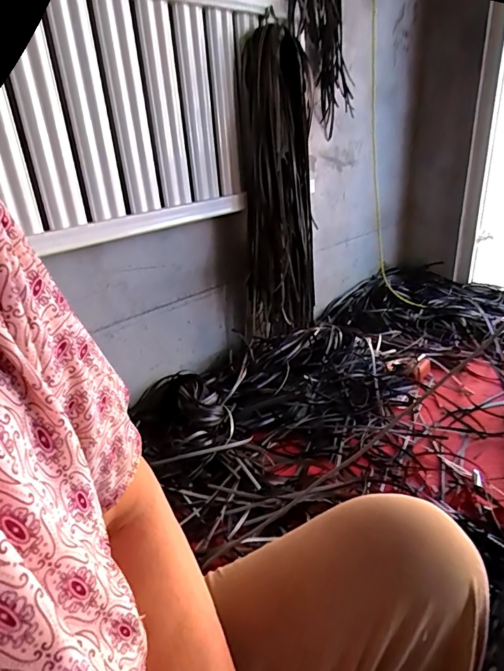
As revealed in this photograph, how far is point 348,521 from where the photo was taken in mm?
372

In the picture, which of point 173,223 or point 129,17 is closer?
point 129,17

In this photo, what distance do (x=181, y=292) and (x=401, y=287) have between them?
1.23 metres

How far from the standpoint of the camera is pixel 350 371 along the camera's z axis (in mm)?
1367

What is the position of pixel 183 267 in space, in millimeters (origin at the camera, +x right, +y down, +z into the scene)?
(-210, -208, 1310)

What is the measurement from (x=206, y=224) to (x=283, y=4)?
2.440ft

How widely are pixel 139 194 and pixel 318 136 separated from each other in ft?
3.04

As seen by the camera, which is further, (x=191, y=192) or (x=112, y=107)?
(x=191, y=192)

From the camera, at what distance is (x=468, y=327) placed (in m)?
1.73

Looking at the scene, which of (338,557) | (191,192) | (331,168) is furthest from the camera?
(331,168)

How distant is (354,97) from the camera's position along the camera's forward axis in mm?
1655

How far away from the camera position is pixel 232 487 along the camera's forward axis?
40.23 inches

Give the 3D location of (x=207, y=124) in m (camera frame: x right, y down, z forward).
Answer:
(-0.121, -0.577, 1.172)

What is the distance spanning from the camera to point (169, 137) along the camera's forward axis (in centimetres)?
110.9

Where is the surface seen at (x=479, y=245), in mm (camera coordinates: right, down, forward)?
(1176, -468, 2220)

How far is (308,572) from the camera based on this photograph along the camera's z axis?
0.36m

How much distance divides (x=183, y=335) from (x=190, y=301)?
0.11 m

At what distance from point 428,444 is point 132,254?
976 millimetres

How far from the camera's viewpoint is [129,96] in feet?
3.34

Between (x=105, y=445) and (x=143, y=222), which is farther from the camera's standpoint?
(x=143, y=222)

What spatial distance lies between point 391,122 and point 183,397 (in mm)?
1703

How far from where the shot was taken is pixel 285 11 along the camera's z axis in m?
1.35

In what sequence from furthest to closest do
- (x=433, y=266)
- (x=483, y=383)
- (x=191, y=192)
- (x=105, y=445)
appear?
1. (x=433, y=266)
2. (x=483, y=383)
3. (x=191, y=192)
4. (x=105, y=445)
